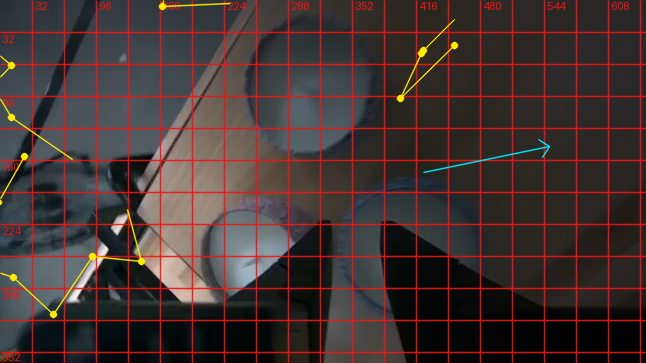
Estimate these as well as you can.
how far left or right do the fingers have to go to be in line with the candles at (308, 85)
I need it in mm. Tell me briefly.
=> Something like 18 mm to the left.
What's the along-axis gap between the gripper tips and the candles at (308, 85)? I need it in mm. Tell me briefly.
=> Still 53 mm.
